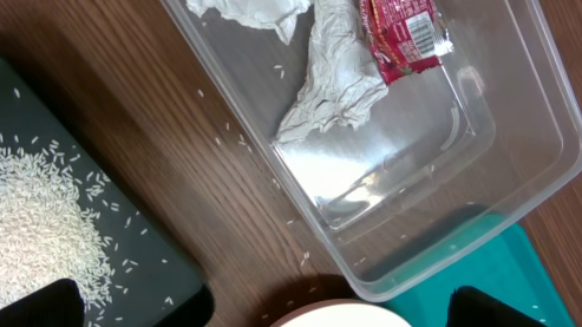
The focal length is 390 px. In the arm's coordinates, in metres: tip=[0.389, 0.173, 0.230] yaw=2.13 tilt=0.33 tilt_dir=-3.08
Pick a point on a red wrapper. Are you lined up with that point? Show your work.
Red wrapper: at (398, 10)
Spot straight below the gripper: (221, 157)
Error right in the image ≈ 0.127 m
Error up in the image ≈ 0.115 m
Image right, in the arm's axes = (cos(yaw), sin(yaw)) = (cos(2.13), sin(2.13)) = (-0.531, 0.848)
Image up, in the arm's axes = (-sin(yaw), cos(yaw)) = (-0.848, -0.531)
Move = error right · image right + error up · image up = 0.127 · (-0.531, 0.848) + 0.115 · (-0.848, -0.531) = (-0.165, 0.047) m
Target = tip + move = (0.389, 0.173) + (-0.165, 0.047) = (0.224, 0.220) m
Distance to move = √((-0.165)² + 0.047²) = 0.172 m
Lined up (within 0.02 m)? 0.172 ≥ 0.02, so no
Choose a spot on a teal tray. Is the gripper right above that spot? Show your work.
Teal tray: at (499, 269)
Spot straight below the gripper: (221, 157)
Error right in the image ≈ 0.275 m
Error up in the image ≈ -0.115 m
Image right, in the arm's axes = (cos(yaw), sin(yaw)) = (cos(2.13), sin(2.13)) = (-0.531, 0.848)
Image up, in the arm's axes = (-sin(yaw), cos(yaw)) = (-0.848, -0.531)
Move = error right · image right + error up · image up = 0.275 · (-0.531, 0.848) + (-0.115) · (-0.848, -0.531) = (-0.049, 0.294) m
Target = tip + move = (0.389, 0.173) + (-0.049, 0.294) = (0.340, 0.467) m
Distance to move = √((-0.049)² + 0.294²) = 0.298 m
Lined up (within 0.02 m)? 0.298 ≥ 0.02, so no
